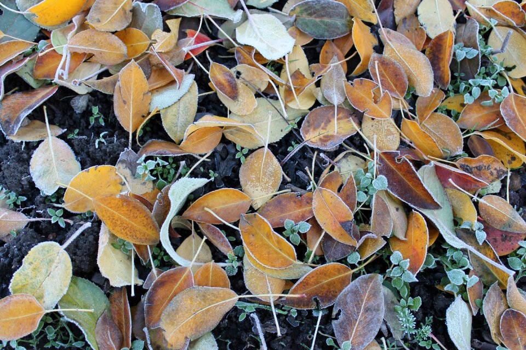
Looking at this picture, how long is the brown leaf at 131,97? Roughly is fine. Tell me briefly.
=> Around 55 millimetres long.
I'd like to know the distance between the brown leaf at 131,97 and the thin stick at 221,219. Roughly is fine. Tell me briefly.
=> About 116 millimetres.
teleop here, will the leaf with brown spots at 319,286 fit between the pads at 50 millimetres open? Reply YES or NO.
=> YES
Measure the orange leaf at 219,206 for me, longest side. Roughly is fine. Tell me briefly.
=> Best guess, 51 millimetres.
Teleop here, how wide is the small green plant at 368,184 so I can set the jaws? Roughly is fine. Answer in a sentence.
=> I'd say 24 millimetres.
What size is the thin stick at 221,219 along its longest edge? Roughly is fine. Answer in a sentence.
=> I'd put the thin stick at 221,219 at 30 millimetres.
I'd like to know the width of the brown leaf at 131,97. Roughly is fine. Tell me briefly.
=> 28 millimetres or so.
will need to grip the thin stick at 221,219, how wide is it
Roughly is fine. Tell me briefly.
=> Something like 2 millimetres.
